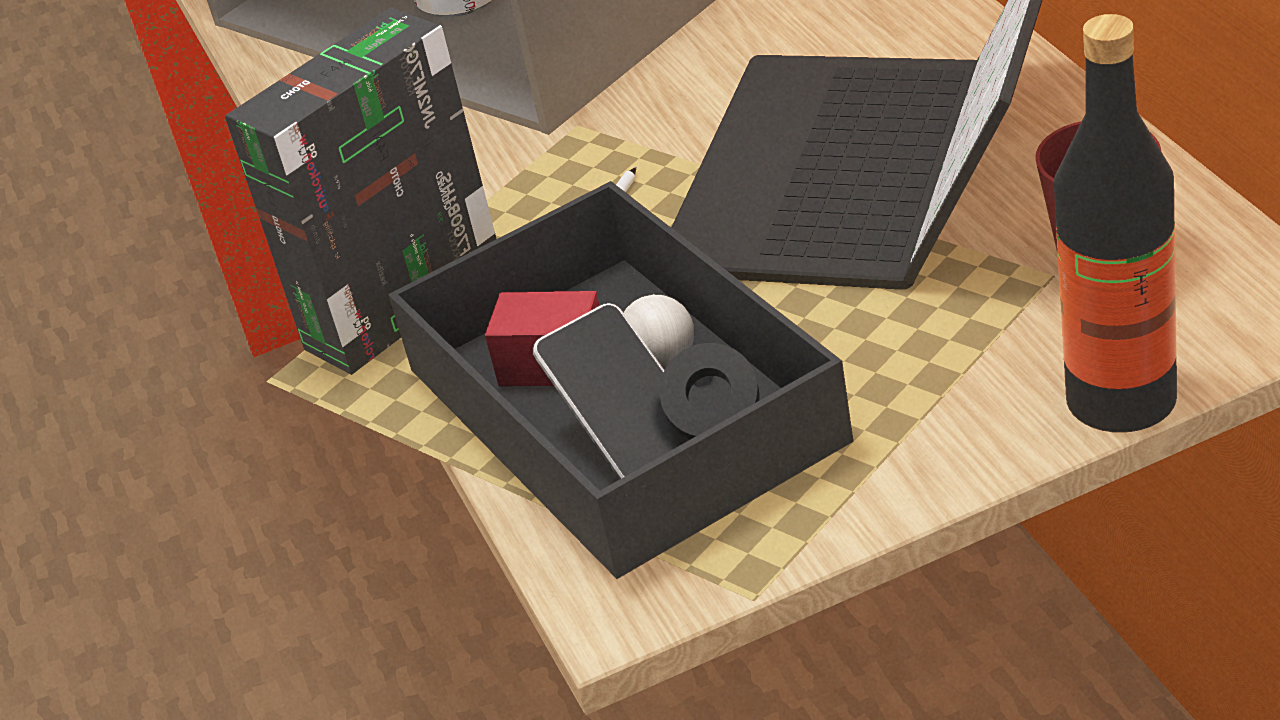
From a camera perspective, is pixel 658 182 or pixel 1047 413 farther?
pixel 658 182

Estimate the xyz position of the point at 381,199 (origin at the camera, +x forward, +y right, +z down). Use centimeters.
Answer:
(165.2, -19.5, -12.1)

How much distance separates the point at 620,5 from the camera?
1931 mm

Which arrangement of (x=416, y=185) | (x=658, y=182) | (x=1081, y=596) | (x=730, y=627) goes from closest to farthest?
(x=730, y=627), (x=416, y=185), (x=658, y=182), (x=1081, y=596)

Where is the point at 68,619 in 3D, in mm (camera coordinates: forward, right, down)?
(2921, -761, 346)

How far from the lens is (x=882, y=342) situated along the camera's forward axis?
1619 millimetres

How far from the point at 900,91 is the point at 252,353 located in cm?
166.7

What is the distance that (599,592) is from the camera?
57.85 inches

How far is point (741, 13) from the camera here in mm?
2012

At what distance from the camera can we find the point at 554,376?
1547mm

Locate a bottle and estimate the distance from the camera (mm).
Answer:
[1116,249], 1404 mm

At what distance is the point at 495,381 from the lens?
1655 mm

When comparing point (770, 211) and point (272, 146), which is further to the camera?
point (770, 211)

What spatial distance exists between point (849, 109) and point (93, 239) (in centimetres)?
208.0

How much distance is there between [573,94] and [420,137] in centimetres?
28.7

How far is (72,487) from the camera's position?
313.2 centimetres

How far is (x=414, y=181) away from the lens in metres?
1.672

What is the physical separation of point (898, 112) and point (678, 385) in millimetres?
415
